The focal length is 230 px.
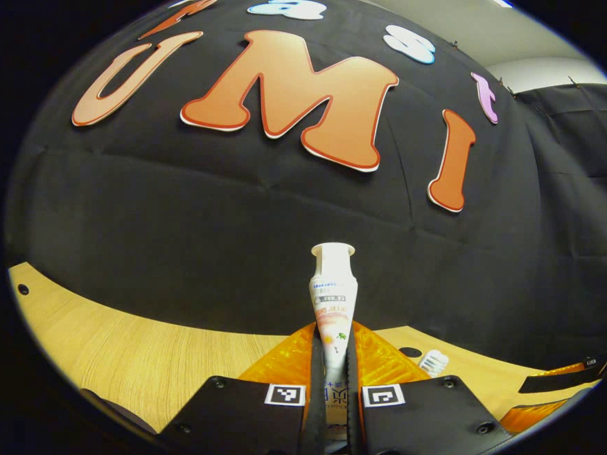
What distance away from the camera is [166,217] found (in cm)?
33.0

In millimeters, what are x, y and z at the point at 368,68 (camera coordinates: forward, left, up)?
(384, -136, 439)

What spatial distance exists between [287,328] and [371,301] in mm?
224

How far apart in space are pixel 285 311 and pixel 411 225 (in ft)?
1.238

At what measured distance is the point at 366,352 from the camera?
8.8 centimetres

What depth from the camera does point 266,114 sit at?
349 millimetres

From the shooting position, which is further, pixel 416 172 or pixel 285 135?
pixel 416 172

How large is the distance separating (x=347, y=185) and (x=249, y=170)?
195 mm

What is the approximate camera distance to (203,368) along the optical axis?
0.283 m

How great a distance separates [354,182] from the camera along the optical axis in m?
0.435

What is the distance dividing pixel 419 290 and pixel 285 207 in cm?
47.8

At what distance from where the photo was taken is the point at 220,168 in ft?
1.145

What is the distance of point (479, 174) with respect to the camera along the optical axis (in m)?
0.565

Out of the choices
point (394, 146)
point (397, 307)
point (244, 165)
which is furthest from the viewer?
point (397, 307)

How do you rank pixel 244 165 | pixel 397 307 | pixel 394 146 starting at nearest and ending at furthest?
pixel 244 165 → pixel 394 146 → pixel 397 307

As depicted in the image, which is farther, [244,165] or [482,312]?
[482,312]

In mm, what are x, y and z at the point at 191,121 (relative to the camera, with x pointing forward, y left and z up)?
(311, 203, 208)

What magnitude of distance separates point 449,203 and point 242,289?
59.2cm

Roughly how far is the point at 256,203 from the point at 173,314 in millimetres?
296

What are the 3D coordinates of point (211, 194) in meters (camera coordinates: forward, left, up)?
(0.352, 0.158, 0.062)

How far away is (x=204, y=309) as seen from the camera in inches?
14.66

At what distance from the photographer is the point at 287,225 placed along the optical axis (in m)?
0.405
